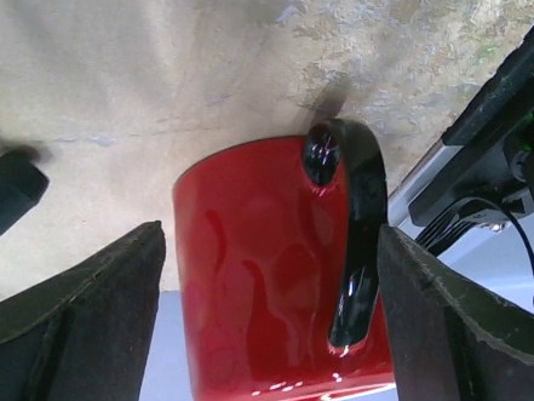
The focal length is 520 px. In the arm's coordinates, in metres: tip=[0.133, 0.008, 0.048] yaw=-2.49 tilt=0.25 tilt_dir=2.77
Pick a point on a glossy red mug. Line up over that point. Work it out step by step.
Glossy red mug: pixel (262, 301)
Going straight down, the gripper lands at: (256, 103)
Offset right in the picture ≈ -0.004 m
Offset up in the picture ≈ -0.027 m
Picture right, in the arm's axes = (cos(yaw), sin(yaw)) = (cos(-2.49), sin(-2.49)) = (-0.795, -0.606)
Picture up, in the arm's axes = (-sin(yaw), cos(yaw)) = (0.606, -0.795)
Move = offset right × picture right + offset up × picture up = -0.004 × (-0.795, -0.606) + (-0.027) × (0.606, -0.795) = (-0.013, 0.024) m
Goal = tip + move = (0.133, 0.008) + (-0.013, 0.024) = (0.120, 0.032) m
Length of the move = √((-0.013)² + 0.024²) = 0.027 m
Lined up before moving (within 0.02 m)? 0.027 ≥ 0.02, so no
